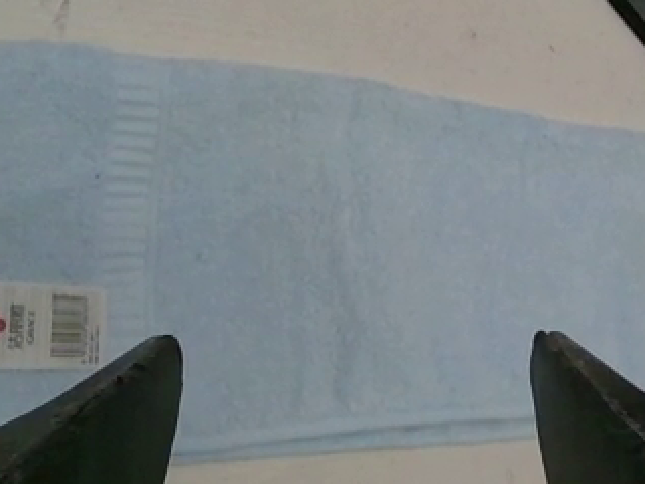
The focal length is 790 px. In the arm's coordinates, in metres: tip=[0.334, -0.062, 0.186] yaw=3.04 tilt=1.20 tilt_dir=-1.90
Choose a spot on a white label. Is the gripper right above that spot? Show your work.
White label: at (19, 325)
Spot straight below the gripper: (135, 395)
Offset right in the image ≈ -0.043 m
Offset up in the image ≈ 0.022 m
Image right, in the arm's axes = (cos(yaw), sin(yaw)) = (cos(3.04), sin(3.04)) = (-0.995, 0.101)
Image up, in the arm's axes = (-sin(yaw), cos(yaw)) = (-0.101, -0.995)
Move = offset right · image right + offset up · image up = -0.043 · (-0.995, 0.101) + 0.022 · (-0.101, -0.995) = (0.041, -0.026) m
Target = tip + move = (0.334, -0.062) + (0.041, -0.026) = (0.375, -0.088) m
Length of the move = √(0.041² + (-0.026)²) = 0.049 m
Lined up (within 0.02 m)? 0.049 ≥ 0.02, so no
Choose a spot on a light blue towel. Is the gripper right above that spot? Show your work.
Light blue towel: at (355, 251)
Spot straight below the gripper: (135, 395)
Offset right in the image ≈ 0.092 m
Offset up in the image ≈ 0.068 m
Image right, in the arm's axes = (cos(yaw), sin(yaw)) = (cos(3.04), sin(3.04)) = (-0.995, 0.101)
Image up, in the arm's axes = (-sin(yaw), cos(yaw)) = (-0.101, -0.995)
Move = offset right · image right + offset up · image up = 0.092 · (-0.995, 0.101) + 0.068 · (-0.101, -0.995) = (-0.098, -0.058) m
Target = tip + move = (0.334, -0.062) + (-0.098, -0.058) = (0.236, -0.120) m
Length of the move = √((-0.098)² + (-0.058)²) = 0.114 m
Lined up (within 0.02 m)? 0.114 ≥ 0.02, so no
